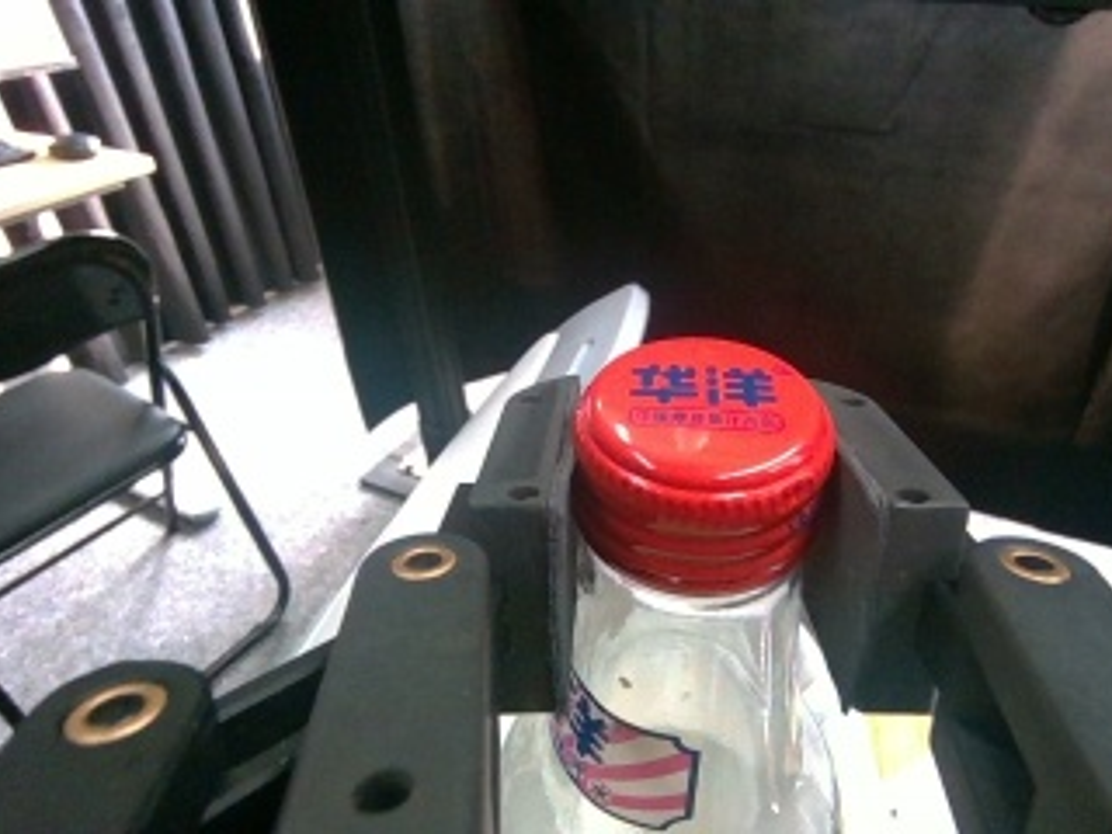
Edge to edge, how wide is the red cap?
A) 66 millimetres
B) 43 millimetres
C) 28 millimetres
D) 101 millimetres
C
